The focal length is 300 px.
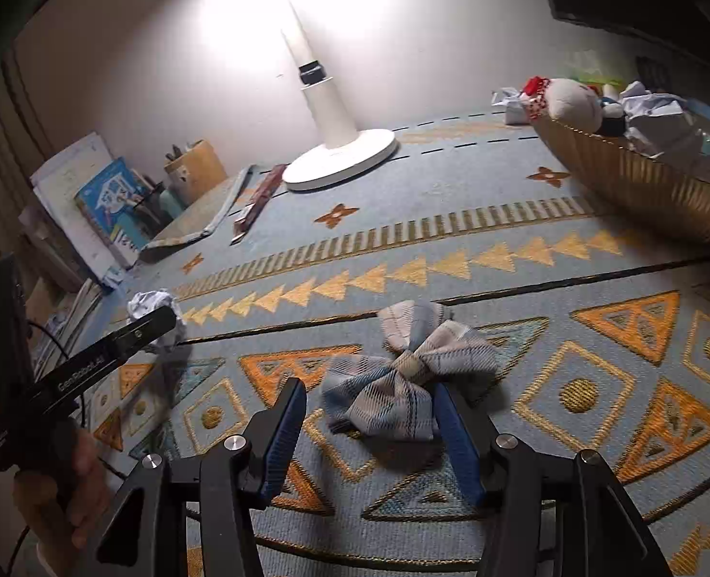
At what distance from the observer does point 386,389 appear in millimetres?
106

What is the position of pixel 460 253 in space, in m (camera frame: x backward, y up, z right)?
(-0.180, 0.023, 0.066)

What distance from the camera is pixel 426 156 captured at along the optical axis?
30.3 cm

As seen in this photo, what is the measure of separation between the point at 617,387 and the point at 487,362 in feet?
0.219

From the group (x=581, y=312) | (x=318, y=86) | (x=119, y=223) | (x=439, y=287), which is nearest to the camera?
(x=581, y=312)

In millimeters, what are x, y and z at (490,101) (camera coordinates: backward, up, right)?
(-360, 295, 205)

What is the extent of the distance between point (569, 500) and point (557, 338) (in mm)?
87

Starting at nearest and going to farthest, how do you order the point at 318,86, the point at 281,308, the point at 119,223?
the point at 281,308, the point at 318,86, the point at 119,223

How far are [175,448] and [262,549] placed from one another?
0.096 meters

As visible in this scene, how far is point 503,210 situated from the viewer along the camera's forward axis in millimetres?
196

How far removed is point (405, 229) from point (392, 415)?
0.493ft

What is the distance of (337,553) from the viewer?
0.085 m

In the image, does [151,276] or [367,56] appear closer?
[367,56]

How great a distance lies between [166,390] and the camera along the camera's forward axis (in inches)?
7.55

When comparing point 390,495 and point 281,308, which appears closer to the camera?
point 390,495

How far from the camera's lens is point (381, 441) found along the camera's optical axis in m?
0.117

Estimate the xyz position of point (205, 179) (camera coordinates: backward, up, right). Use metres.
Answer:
(-0.430, 0.185, -0.251)

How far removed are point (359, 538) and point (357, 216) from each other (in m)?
0.234

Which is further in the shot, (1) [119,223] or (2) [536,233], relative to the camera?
(1) [119,223]

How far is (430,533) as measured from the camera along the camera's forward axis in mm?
81

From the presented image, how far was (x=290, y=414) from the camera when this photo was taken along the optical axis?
95 mm

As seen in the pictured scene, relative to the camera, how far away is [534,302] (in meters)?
0.135

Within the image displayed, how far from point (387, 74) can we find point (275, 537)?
515 millimetres
